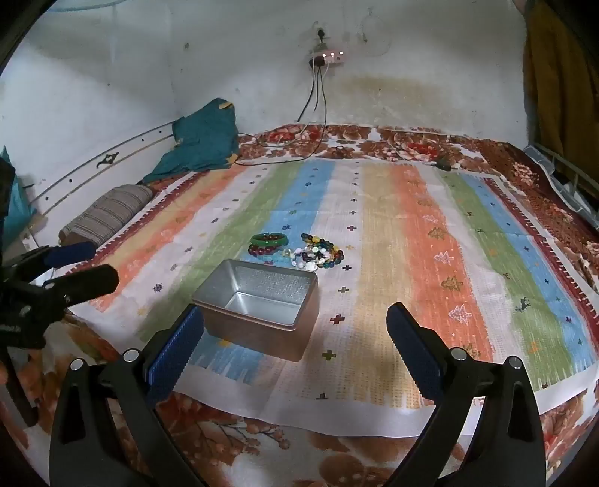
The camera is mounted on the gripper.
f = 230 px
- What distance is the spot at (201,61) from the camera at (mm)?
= 961
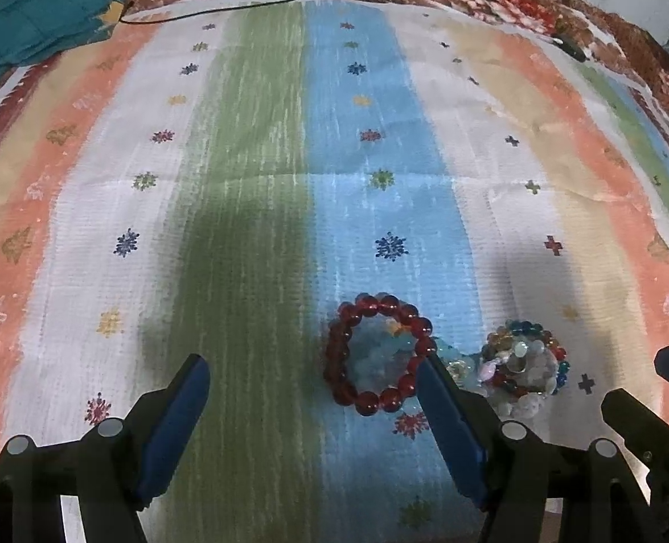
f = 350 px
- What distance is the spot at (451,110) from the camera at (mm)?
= 321
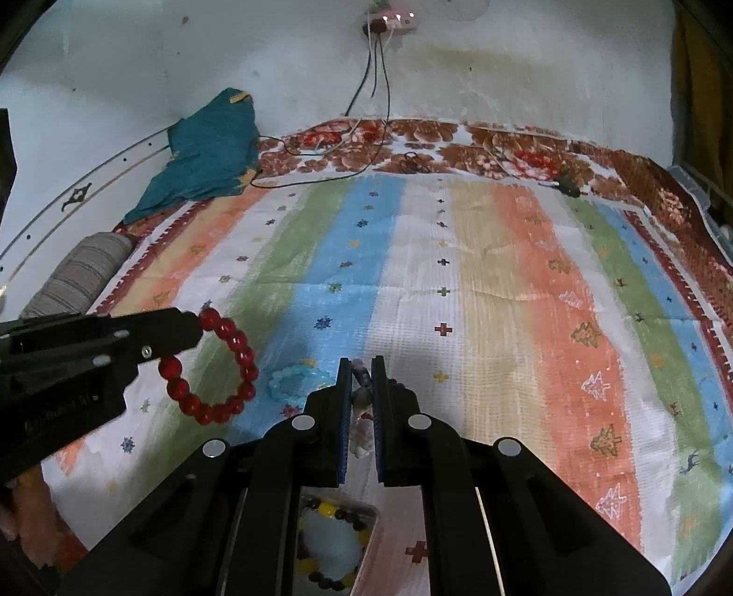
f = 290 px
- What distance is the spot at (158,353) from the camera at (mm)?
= 99
